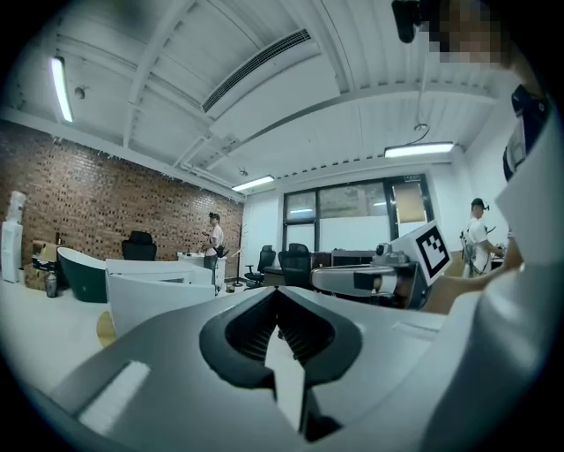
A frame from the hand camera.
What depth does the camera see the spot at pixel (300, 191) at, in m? 3.65
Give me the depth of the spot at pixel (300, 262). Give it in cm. 169
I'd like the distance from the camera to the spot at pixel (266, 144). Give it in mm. 2283
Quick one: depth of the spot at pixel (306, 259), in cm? 174
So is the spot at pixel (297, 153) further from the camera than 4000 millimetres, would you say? No
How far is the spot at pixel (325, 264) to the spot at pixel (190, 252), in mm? 3029
